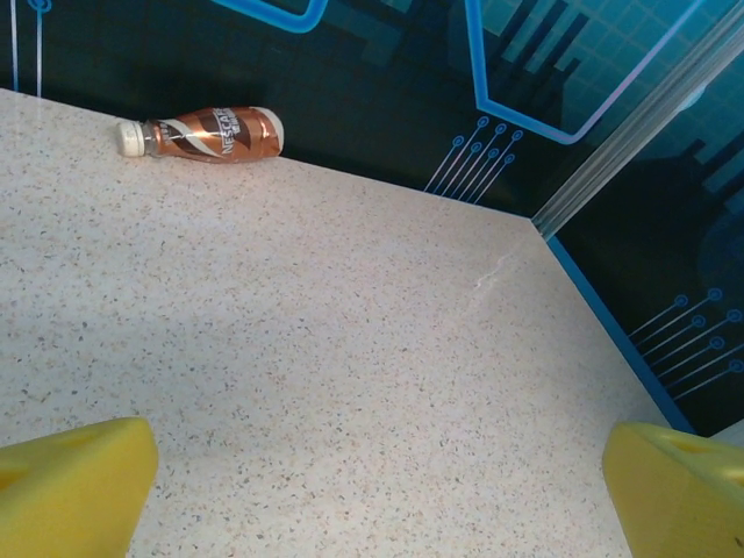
Suppose the bottle at (249, 133) gets towed away from the white cap at (130, 140). Which side of the bottle at (249, 133) is at the front, left or right? Answer: right
If I put my fingers on the left side of the white cap at (130, 140), from the camera's view, are they between the white cap at (130, 140) and the bottle at (249, 133)? Answer: no
